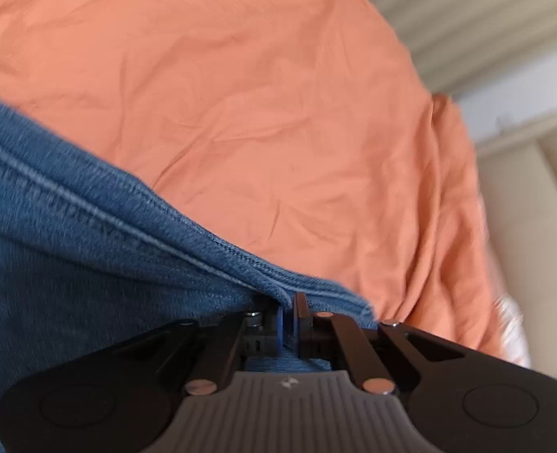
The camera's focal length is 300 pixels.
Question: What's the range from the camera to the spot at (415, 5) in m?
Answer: 0.875

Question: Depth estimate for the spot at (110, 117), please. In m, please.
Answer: 0.147

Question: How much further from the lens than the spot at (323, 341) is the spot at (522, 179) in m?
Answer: 0.691

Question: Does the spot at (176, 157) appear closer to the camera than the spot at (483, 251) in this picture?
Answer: Yes

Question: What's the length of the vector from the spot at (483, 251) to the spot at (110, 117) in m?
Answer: 0.389

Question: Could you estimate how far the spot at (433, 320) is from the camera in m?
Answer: 0.243

